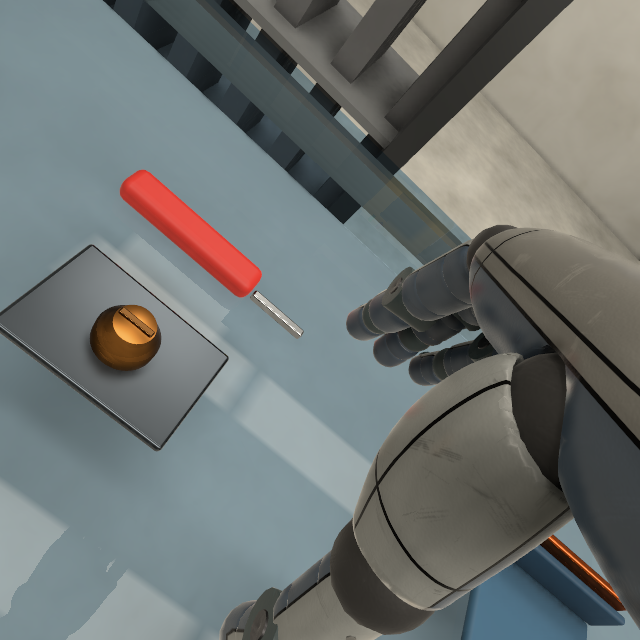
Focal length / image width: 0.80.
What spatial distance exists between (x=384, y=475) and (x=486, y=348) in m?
0.097

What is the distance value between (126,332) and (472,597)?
34.3 centimetres

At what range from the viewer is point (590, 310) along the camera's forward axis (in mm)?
79

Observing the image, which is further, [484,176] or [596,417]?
[484,176]

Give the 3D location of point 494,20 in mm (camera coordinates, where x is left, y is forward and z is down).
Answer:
(-317, 936, -543)

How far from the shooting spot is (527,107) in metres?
3.361

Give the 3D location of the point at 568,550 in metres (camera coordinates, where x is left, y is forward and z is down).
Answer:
(-0.211, 0.438, 0.196)

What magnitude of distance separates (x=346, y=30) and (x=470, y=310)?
4.093ft

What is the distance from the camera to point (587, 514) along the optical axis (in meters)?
0.065

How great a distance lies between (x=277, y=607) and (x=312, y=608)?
1.3 cm

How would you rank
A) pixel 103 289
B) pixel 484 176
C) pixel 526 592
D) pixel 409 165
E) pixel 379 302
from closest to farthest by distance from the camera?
pixel 379 302, pixel 103 289, pixel 526 592, pixel 409 165, pixel 484 176

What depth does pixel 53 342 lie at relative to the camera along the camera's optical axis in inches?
12.73

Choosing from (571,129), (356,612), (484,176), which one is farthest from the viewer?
(571,129)

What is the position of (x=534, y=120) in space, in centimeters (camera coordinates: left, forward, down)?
(-141.1, 339.4, -131.2)

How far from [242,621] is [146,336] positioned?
0.234m

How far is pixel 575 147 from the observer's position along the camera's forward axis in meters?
3.399

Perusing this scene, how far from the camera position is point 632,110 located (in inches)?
123.74

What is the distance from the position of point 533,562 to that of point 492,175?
2.822 m

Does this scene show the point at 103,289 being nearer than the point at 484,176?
Yes

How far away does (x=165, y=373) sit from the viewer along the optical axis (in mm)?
356

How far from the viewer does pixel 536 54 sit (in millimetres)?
3156

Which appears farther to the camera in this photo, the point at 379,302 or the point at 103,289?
the point at 103,289

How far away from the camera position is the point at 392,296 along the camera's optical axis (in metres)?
0.166
